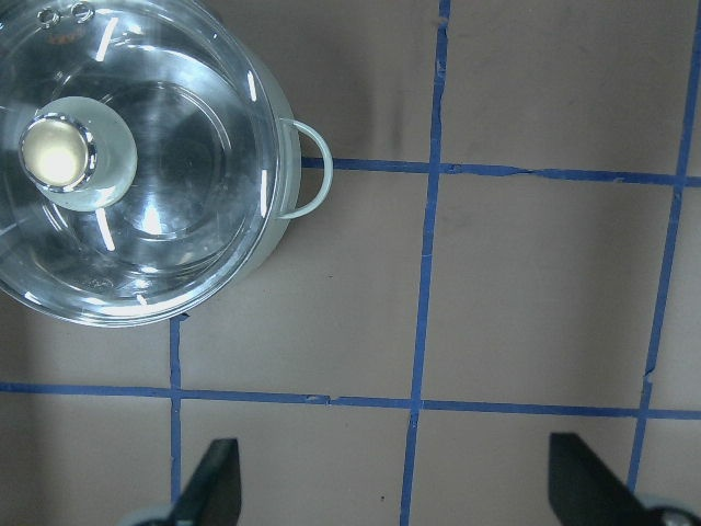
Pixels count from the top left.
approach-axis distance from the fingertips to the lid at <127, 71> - 22.6 centimeters
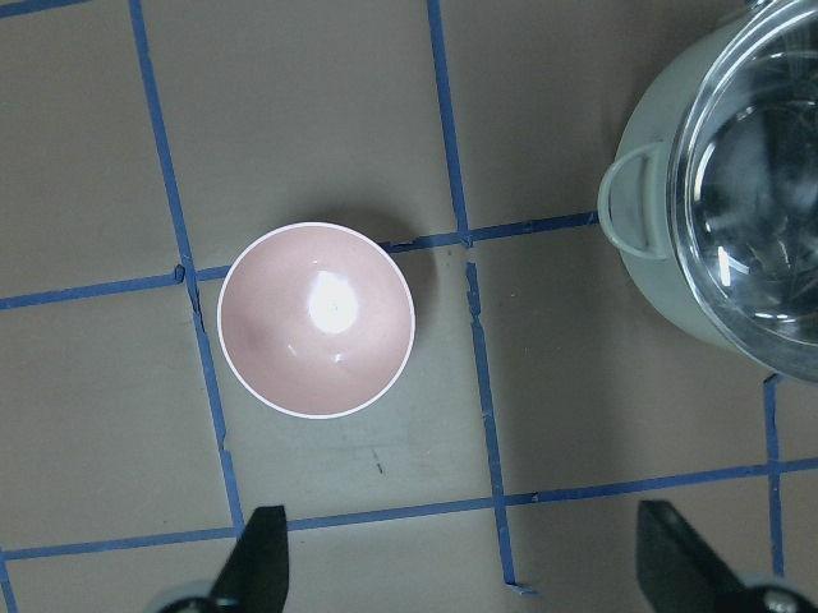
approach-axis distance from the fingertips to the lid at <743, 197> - 28.0 centimeters
